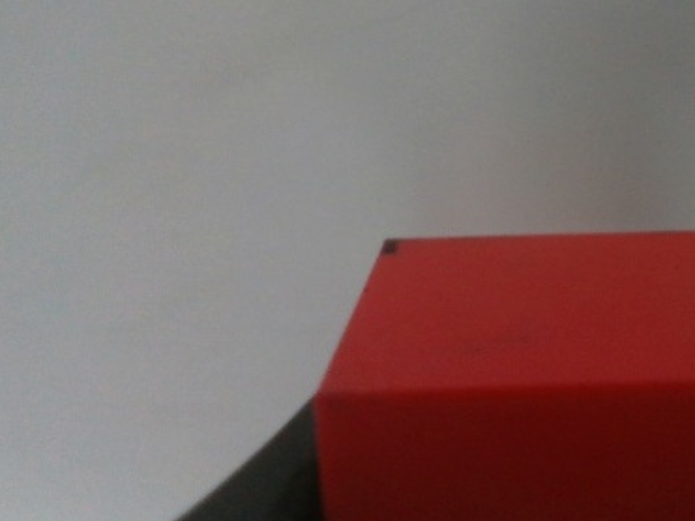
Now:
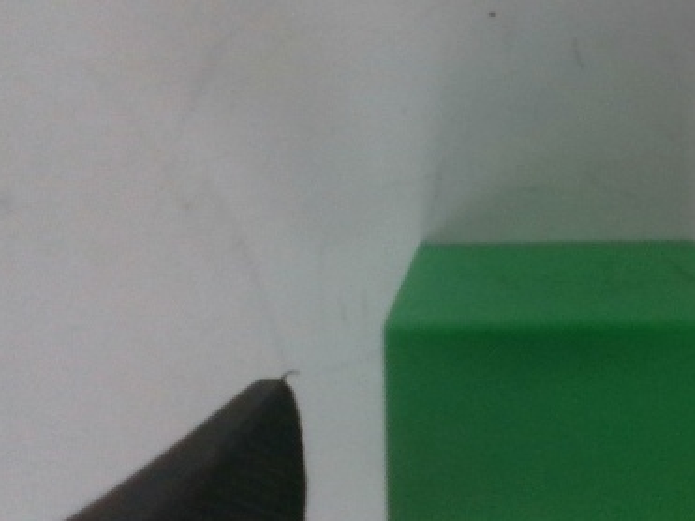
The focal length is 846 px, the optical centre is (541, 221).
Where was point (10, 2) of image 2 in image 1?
out of view
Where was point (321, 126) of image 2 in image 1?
out of view
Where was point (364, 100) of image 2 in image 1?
out of view
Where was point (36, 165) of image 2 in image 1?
out of view
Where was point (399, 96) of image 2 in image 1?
out of view
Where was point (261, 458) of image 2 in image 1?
on the gripper
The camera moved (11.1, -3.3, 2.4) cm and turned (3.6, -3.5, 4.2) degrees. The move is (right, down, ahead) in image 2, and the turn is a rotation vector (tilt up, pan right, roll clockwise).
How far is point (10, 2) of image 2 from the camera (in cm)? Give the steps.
Match in image 1: out of view, so can't triangulate
Depth by eye ≈ 14.1 cm
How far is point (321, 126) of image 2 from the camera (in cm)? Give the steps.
Match in image 1: out of view, so can't triangulate
Depth by eye ≈ 14.5 cm
